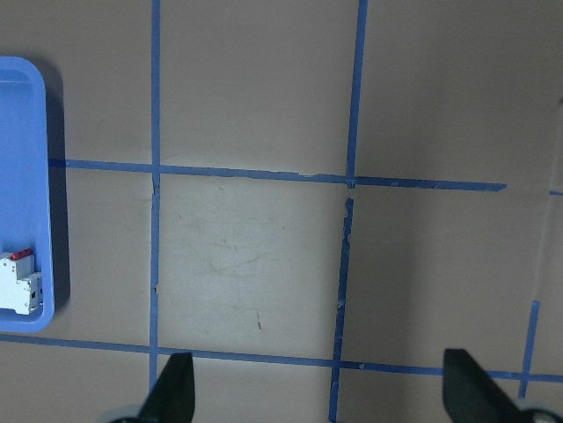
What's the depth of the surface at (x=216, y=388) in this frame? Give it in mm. 545 millimetres
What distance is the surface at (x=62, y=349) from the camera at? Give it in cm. 55 centimetres
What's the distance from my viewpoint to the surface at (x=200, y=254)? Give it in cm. 52 centimetres
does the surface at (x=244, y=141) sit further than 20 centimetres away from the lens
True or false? true
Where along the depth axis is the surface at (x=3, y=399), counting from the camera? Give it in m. 0.56 metres
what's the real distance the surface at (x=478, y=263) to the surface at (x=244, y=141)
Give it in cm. 33 centimetres
